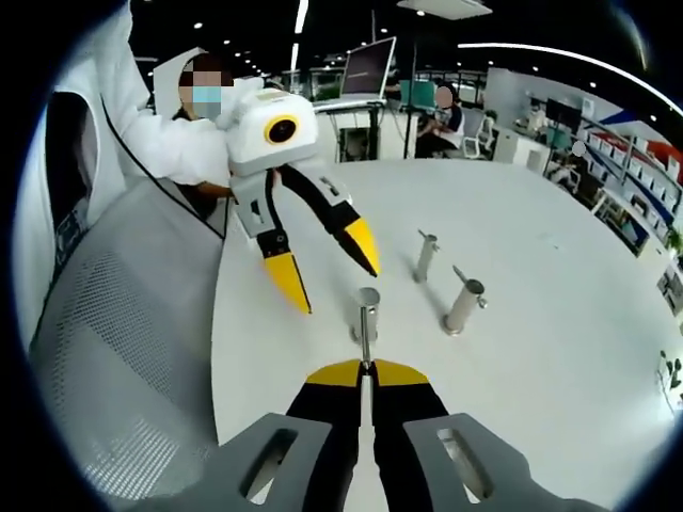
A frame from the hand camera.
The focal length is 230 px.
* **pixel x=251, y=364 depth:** 184 mm
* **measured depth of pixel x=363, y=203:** 413 mm
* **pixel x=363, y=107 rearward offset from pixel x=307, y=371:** 399 mm
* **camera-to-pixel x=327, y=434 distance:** 50 mm
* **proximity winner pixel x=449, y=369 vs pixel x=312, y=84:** pixel x=449, y=369
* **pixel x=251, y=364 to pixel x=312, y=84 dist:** 4949 mm
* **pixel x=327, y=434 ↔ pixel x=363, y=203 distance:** 396 mm
